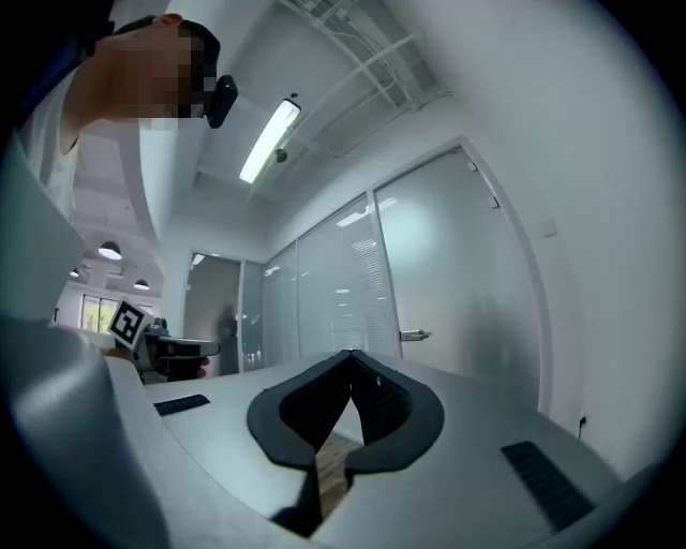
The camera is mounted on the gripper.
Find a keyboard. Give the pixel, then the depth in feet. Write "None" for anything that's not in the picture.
None
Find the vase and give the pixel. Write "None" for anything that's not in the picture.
None
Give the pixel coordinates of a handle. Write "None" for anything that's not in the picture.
x=415, y=335
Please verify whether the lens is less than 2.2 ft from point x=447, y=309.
no
